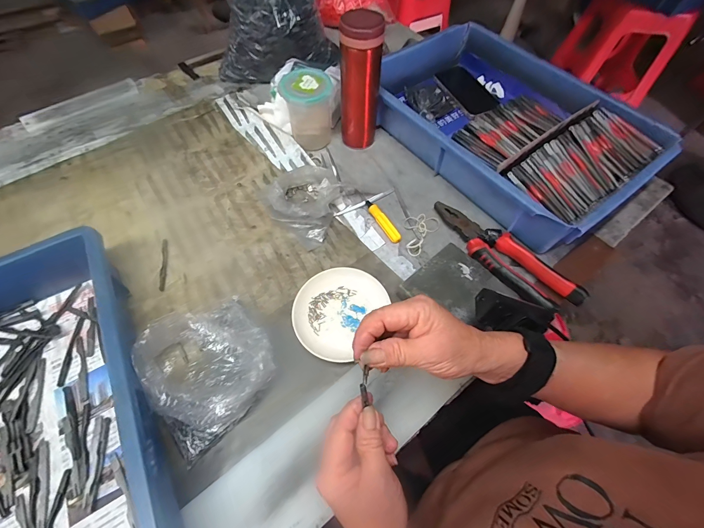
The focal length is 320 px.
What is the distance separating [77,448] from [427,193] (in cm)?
53.7

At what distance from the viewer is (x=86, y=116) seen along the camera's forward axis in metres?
0.588

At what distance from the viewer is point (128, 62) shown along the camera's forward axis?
6.386ft

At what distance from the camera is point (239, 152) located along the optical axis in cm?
56.2

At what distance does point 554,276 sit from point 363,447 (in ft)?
1.069

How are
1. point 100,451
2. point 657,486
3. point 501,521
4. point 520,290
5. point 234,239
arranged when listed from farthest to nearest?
point 234,239 > point 520,290 > point 100,451 > point 501,521 > point 657,486

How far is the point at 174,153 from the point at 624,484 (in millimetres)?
672

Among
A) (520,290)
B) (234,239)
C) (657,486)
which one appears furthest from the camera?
(234,239)

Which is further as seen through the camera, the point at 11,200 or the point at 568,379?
the point at 11,200

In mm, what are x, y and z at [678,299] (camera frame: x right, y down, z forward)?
(1132, 122, 1122)

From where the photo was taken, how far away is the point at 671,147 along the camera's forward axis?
0.473 m

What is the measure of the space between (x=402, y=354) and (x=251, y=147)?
0.473 metres

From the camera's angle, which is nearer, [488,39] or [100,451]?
[100,451]

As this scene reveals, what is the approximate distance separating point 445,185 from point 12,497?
0.630 meters

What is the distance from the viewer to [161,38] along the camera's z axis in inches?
80.43

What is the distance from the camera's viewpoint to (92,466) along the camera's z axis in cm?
32.0

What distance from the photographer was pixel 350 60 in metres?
0.450

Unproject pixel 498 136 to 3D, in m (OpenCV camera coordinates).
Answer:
(0.248, -0.215, 0.546)

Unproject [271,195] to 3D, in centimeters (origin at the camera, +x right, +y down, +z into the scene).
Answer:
(-11.3, -9.7, 45.6)

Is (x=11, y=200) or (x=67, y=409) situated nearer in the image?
(x=67, y=409)

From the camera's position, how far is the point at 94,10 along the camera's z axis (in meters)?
1.750

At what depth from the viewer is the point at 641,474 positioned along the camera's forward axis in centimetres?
20.1

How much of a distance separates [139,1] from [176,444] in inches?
101.93
